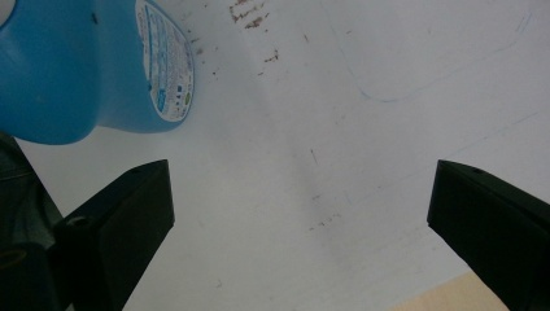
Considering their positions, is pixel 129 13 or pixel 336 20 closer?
pixel 129 13

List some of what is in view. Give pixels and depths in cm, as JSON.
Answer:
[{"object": "bottle", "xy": [78, 64], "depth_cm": 9.6}]

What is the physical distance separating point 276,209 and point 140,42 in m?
0.184

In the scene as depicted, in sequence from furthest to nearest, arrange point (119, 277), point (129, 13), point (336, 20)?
point (336, 20)
point (129, 13)
point (119, 277)

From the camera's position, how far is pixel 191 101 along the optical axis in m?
0.247

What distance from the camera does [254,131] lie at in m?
0.261

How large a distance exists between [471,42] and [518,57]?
48 millimetres

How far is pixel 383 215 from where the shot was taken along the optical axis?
0.278 m

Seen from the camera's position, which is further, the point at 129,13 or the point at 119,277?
the point at 129,13

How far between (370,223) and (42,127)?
26.3cm

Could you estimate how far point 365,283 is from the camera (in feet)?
0.940

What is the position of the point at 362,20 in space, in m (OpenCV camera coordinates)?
(0.079, -0.121, 0.252)

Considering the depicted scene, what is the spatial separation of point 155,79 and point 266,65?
0.380 feet

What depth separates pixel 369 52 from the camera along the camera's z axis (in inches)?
10.08

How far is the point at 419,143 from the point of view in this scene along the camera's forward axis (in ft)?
0.885

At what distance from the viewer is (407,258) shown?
0.285 metres

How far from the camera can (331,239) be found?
0.914 feet

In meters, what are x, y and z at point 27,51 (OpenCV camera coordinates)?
(-0.074, -0.031, 0.084)
